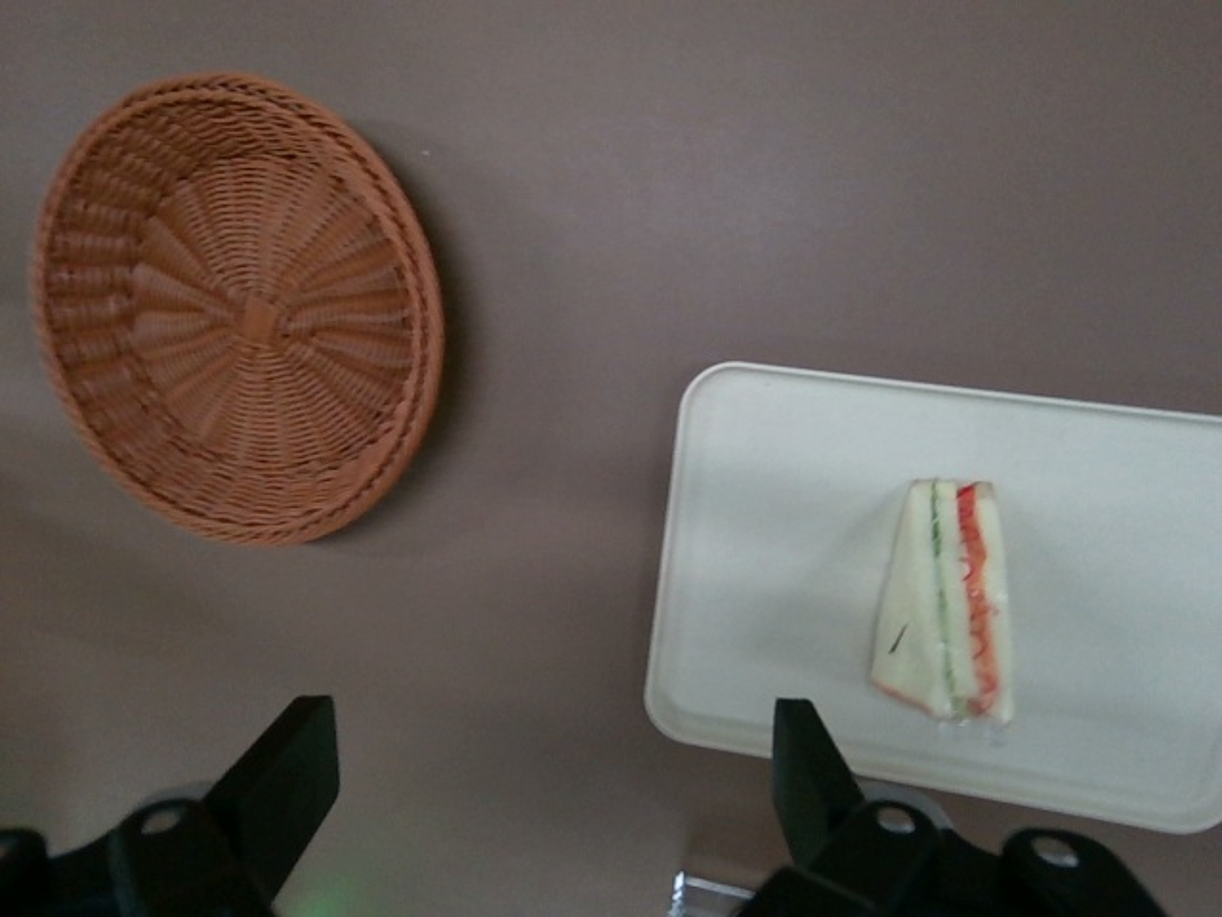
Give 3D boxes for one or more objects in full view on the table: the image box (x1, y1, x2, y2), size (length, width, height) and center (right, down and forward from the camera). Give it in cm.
brown wicker basket: [32, 75, 443, 544]; [28.1, 27.8, 5.9]; [-23.7, -9.0, 49.4] cm

